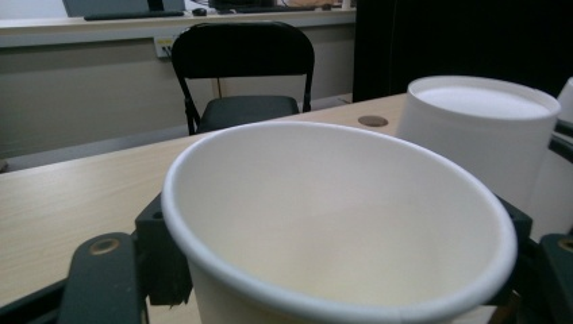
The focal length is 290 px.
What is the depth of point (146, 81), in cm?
133.0
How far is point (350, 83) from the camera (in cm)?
179.3
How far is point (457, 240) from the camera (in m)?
0.075
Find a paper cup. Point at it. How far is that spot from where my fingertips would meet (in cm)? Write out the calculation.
Where the fingertips would meet: pixel (311, 181), depth ≈ 11.4 cm
Paper cup: pixel (337, 228), depth ≈ 10.1 cm
Forward = object depth - fingertip depth = 10.1 - 11.4 = -1.3 cm
Right of the fingertips ≈ 0.8 cm
Down from the fingertips ≈ 1.6 cm
Distance = sqrt(forward^2 + right^2 + down^2) = sqrt((-1.3)^2 + 0.8^2 + 1.6^2) = 2.2 cm
